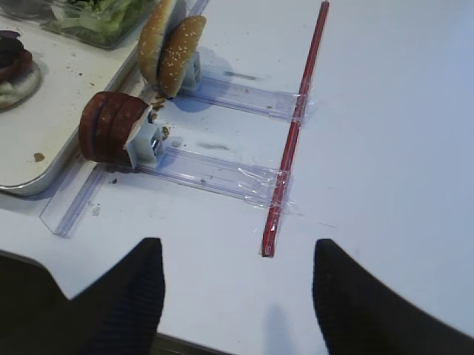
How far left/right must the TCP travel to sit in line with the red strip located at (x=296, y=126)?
2.5 inches to the right, roughly.
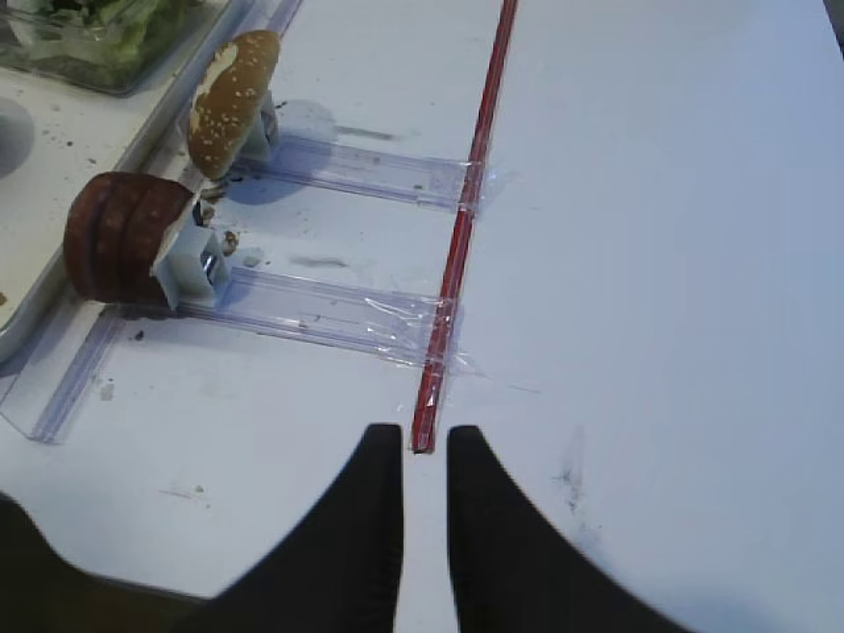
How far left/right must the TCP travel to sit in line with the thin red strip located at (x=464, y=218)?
1.0 inches to the right, roughly.
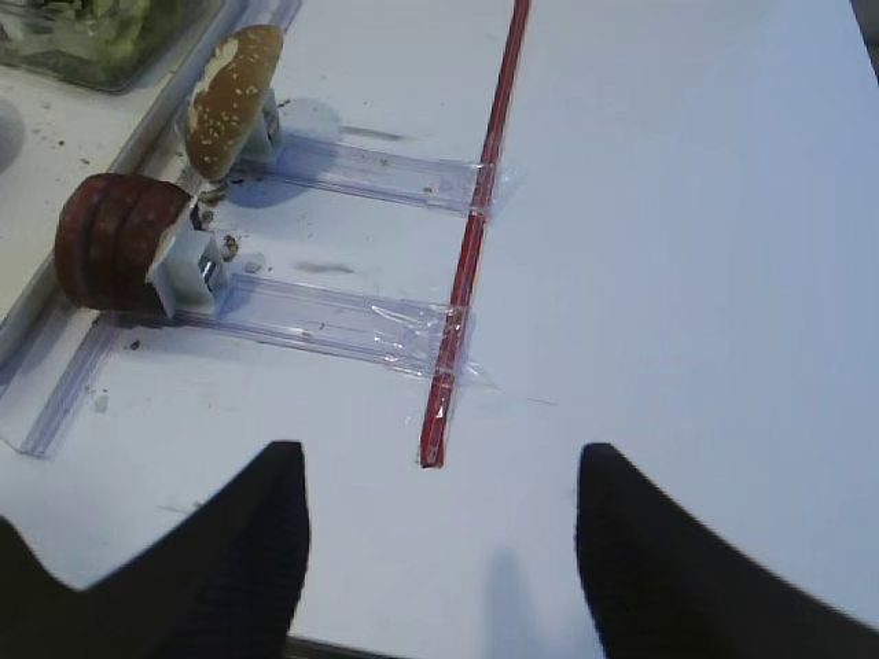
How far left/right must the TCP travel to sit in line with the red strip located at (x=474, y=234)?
0.8 inches to the right, roughly.
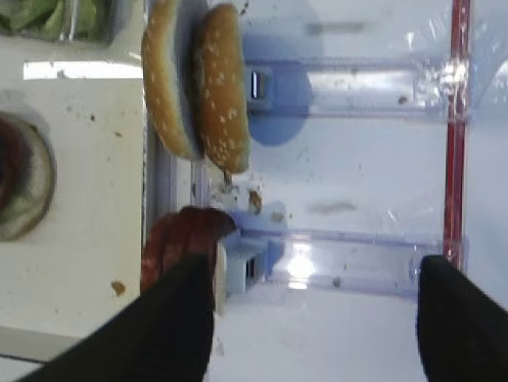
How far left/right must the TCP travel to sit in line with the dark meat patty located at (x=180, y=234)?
3.0 inches to the left, roughly.
